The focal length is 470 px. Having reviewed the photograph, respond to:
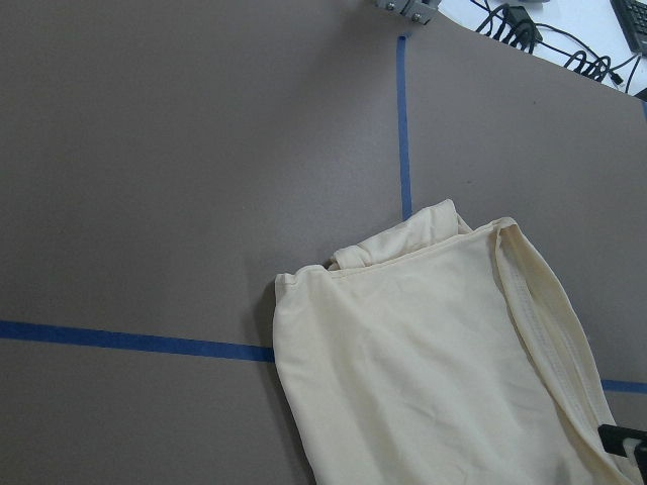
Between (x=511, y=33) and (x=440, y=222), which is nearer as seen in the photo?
(x=440, y=222)

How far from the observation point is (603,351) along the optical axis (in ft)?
1.495

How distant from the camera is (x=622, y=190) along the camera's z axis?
0.561 meters

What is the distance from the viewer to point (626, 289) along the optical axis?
501mm

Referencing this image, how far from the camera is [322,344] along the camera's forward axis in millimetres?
330

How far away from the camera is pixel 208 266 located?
13.01 inches

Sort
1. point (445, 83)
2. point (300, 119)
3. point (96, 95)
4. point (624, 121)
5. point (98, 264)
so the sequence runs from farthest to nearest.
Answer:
point (624, 121) → point (445, 83) → point (300, 119) → point (96, 95) → point (98, 264)

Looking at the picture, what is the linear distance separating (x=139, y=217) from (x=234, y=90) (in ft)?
0.456

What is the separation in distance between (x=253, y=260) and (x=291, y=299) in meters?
0.043

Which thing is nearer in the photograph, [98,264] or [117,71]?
[98,264]

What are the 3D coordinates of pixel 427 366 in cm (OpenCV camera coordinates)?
(7.8, 9.1, 35.5)

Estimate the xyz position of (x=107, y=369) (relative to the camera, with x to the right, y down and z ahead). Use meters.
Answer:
(-0.131, 0.075, 0.284)

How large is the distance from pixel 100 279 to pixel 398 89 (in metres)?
0.327

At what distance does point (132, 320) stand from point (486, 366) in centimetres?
27.0

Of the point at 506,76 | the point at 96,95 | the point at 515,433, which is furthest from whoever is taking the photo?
the point at 506,76

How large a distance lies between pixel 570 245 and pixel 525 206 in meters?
0.064

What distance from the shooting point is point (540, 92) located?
0.564 metres

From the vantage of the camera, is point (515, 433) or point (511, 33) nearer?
point (515, 433)

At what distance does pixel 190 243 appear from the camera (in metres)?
0.331

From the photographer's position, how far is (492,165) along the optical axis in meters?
0.487

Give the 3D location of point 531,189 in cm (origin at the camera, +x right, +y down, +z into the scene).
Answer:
(21.9, -5.9, 49.7)

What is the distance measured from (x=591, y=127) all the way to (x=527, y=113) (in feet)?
0.354

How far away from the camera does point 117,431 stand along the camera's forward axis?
10.79 inches
